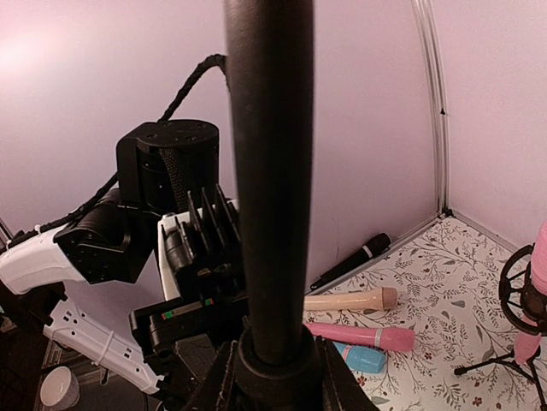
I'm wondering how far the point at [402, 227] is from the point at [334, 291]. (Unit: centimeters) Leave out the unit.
28.5
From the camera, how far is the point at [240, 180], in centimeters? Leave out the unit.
3.9
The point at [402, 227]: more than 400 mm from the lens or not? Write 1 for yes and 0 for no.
1
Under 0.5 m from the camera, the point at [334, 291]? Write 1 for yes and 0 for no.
0
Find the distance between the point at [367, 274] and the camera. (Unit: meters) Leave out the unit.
0.637
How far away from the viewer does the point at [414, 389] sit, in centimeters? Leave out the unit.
37.8
